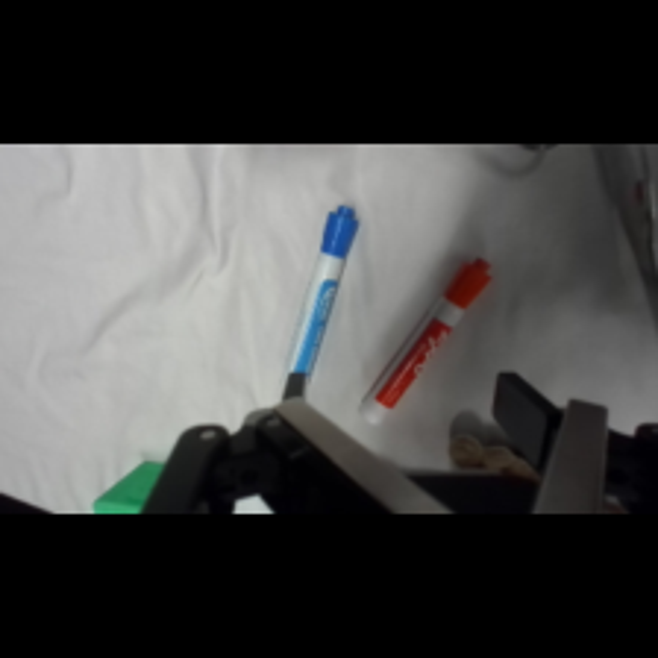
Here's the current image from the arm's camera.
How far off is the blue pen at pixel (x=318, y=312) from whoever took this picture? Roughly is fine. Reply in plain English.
Somewhere near 0.23 m.
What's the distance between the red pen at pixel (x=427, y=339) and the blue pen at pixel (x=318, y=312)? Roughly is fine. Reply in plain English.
About 0.07 m, straight-line.
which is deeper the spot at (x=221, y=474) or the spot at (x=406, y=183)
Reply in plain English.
Probably the spot at (x=406, y=183).
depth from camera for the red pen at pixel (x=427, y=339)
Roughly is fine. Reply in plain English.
The red pen at pixel (x=427, y=339) sits about 0.21 m away.
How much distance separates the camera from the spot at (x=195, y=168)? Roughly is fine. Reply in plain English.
0.23 m from the camera.
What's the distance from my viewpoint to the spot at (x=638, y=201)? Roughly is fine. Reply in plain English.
0.18 m.
